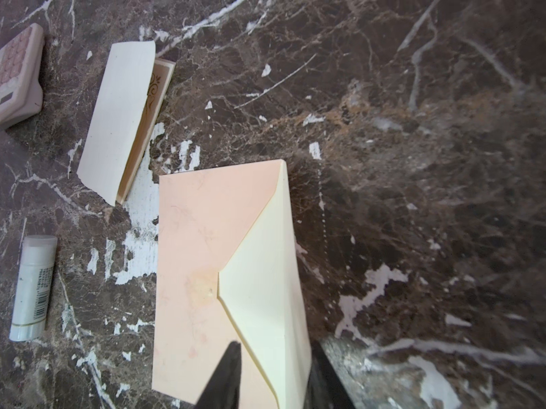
Would you say the surface at (371, 280) lies more than 11 in from where the camera is? Reply YES or NO.
NO
What is the true 3D distance from the surface at (248, 254) to the surface at (351, 285) (inches)?
Around 2.7 in
Give me the range from the camera to the surface at (248, 254). Report lengths in inches.
Around 6.2 in
The surface at (59, 229) is how far from the surface at (336, 85) (inches)?
Around 12.3 in
Which object lies further away from the lens, the surface at (59, 229) or the surface at (292, 338)?
The surface at (59, 229)
Depth estimate for the surface at (351, 285), please. Report lengths in inches.
Around 5.2 in
